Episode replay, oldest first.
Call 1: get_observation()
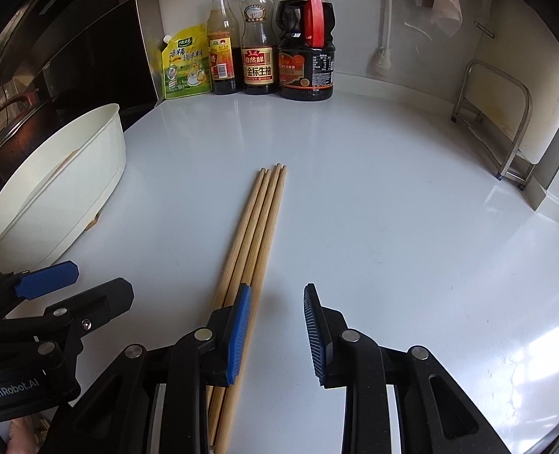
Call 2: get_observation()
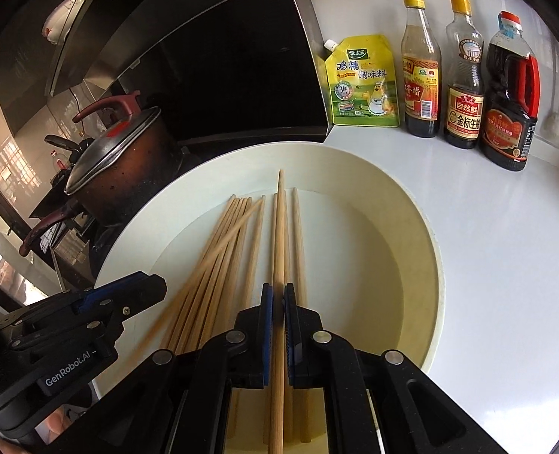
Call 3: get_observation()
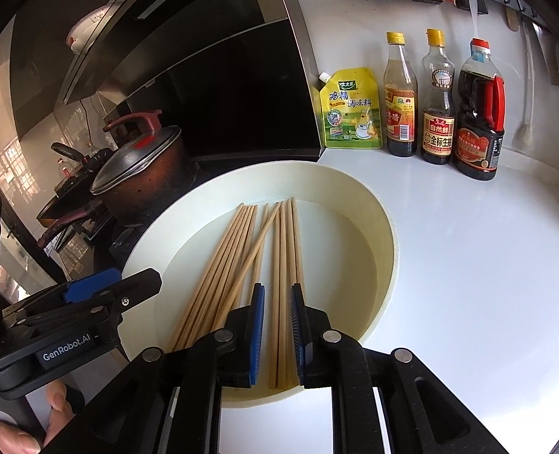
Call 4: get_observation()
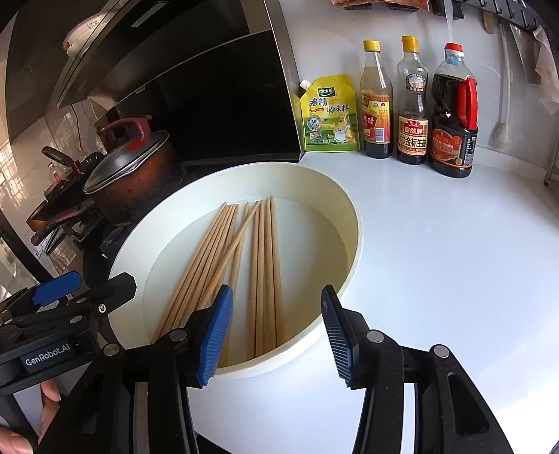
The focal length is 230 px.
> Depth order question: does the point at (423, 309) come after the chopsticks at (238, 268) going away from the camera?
no
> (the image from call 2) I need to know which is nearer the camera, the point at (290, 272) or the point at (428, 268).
point at (428, 268)
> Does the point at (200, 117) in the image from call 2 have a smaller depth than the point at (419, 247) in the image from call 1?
no
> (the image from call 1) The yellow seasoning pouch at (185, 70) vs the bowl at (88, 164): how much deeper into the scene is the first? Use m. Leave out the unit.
0.243
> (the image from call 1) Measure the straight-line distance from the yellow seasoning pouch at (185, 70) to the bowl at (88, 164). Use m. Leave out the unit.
0.381
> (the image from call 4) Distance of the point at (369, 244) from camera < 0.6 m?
yes
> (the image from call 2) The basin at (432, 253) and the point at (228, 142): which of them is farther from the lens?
point at (228, 142)
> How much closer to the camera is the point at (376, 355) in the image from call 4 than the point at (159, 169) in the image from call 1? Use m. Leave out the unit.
0.180
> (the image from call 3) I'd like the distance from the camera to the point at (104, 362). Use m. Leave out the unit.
0.213
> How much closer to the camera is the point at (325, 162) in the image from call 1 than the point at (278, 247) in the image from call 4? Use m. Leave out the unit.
0.037
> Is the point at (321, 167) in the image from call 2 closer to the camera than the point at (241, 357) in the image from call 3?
no
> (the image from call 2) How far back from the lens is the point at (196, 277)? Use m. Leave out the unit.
0.207
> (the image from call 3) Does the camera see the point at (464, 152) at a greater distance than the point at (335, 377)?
yes
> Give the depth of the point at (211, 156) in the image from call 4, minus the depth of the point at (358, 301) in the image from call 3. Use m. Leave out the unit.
0.401
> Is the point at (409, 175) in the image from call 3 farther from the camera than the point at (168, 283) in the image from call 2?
yes
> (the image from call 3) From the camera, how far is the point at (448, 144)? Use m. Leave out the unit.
0.321
